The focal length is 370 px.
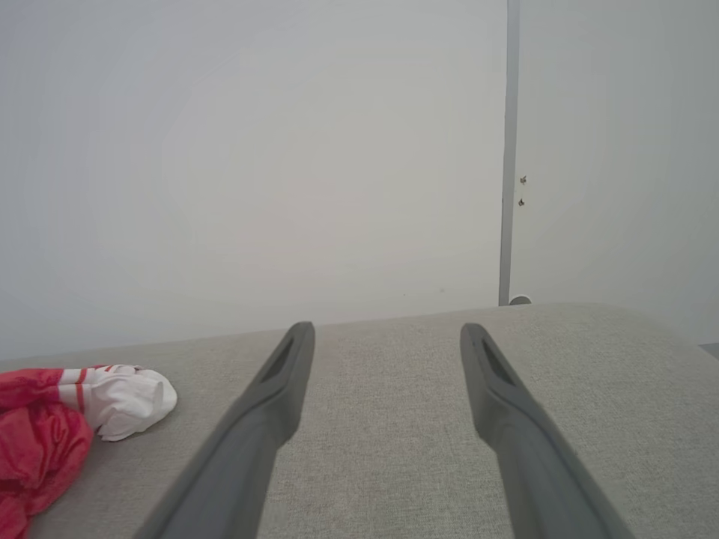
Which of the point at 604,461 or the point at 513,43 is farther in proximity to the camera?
the point at 513,43

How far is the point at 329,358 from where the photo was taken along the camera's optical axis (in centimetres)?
37.8

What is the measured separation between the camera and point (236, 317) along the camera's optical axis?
2.045 feet

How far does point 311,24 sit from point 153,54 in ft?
0.69

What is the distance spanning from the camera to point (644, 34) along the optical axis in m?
0.50

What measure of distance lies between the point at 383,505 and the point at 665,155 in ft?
2.17

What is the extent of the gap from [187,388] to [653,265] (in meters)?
0.74

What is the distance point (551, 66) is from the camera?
0.52 m

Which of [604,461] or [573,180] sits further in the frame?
[573,180]

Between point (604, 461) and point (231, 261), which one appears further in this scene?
point (231, 261)

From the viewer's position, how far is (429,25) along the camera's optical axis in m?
0.48

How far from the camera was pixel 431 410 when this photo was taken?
0.957ft

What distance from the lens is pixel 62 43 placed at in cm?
48.4

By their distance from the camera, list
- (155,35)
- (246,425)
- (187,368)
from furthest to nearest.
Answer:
(155,35) → (187,368) → (246,425)

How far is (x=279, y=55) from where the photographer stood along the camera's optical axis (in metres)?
0.49

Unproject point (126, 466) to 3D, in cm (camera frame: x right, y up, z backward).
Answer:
(-17.3, -14.6, -28.1)

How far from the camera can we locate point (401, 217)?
57.1cm

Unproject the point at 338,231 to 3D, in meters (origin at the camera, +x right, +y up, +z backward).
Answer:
(-0.033, 0.058, -0.577)

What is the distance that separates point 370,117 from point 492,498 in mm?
468

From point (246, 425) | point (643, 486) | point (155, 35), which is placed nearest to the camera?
point (246, 425)

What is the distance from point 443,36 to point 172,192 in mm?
437

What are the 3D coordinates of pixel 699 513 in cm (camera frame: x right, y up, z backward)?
(19.5, -14.1, -19.3)

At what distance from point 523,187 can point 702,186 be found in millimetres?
304
